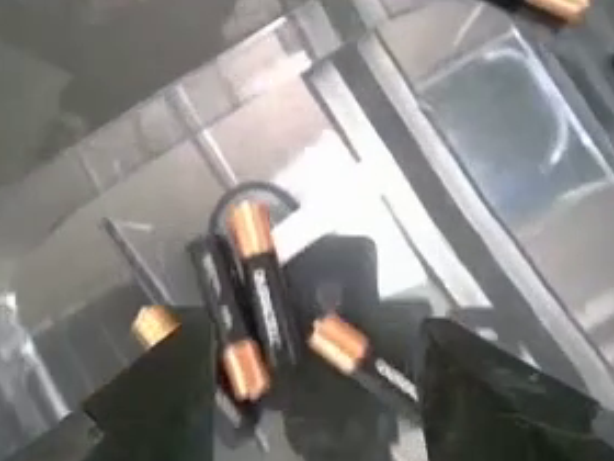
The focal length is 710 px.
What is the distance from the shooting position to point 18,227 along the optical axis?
20.5 cm

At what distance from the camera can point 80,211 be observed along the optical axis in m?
0.204

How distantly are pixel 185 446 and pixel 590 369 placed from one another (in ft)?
0.477

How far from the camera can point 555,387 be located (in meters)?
0.081

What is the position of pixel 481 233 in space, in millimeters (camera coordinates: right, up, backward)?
(47, -1, -198)

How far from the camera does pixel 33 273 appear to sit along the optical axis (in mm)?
203

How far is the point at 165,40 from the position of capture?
0.681 ft

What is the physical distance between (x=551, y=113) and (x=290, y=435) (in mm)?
113

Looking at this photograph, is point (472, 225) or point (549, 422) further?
point (472, 225)

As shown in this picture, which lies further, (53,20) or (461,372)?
(53,20)

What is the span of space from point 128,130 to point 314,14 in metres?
0.064

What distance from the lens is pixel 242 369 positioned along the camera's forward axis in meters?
0.189

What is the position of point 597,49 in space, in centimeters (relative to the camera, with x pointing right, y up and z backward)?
(7.8, 4.9, -20.0)

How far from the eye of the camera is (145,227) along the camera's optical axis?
0.665 ft

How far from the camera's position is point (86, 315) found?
20.1 centimetres

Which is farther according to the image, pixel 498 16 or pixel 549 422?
pixel 498 16

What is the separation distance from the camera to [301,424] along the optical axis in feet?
0.643

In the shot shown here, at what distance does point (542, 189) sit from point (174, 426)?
150 millimetres

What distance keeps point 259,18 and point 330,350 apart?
9.7 centimetres

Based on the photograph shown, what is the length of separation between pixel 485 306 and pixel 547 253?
0.022 meters

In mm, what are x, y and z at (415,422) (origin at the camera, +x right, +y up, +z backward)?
(29, -52, -195)
